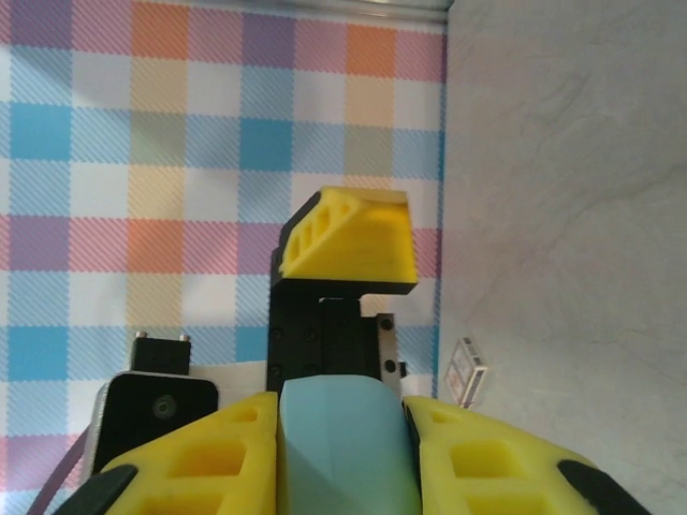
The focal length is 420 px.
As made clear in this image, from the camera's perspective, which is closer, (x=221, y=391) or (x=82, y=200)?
(x=221, y=391)

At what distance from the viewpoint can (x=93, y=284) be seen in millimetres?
671

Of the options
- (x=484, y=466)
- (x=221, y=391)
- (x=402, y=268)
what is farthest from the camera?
(x=221, y=391)

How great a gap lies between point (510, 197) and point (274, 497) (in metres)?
0.49

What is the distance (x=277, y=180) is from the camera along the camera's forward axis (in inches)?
28.02

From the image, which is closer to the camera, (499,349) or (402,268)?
(402,268)

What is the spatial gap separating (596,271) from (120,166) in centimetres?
67.2

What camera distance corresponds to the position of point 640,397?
0.32 meters

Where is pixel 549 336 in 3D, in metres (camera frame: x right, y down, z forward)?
(0.212, 0.078, 0.423)

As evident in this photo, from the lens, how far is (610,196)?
348 millimetres

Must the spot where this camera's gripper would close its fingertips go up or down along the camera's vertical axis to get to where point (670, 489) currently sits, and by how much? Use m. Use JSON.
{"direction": "down", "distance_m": 0.125}

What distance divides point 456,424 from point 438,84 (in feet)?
2.54

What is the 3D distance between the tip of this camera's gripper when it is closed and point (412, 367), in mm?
691

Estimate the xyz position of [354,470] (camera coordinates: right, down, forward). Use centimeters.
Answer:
(0.3, 3.6, 7.1)

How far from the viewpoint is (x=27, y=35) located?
65.3cm

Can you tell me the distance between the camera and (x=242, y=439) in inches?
2.78

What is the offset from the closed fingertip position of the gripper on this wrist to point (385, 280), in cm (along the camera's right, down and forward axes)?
(1.6, -2.7, 6.1)

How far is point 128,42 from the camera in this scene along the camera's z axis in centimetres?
67.4

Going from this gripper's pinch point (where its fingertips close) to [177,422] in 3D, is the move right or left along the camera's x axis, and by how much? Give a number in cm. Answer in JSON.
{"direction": "left", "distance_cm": 6.0}

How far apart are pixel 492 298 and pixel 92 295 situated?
0.60m

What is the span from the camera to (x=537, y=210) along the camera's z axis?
0.45 metres

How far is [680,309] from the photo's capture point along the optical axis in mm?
286

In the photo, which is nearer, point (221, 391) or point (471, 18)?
point (221, 391)

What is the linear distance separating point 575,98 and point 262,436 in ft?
1.43

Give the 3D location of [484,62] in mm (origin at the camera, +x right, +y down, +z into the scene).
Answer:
(197, -265, 566)

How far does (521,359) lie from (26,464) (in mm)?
756

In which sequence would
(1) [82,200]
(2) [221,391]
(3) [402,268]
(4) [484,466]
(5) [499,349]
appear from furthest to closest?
(1) [82,200], (5) [499,349], (2) [221,391], (3) [402,268], (4) [484,466]
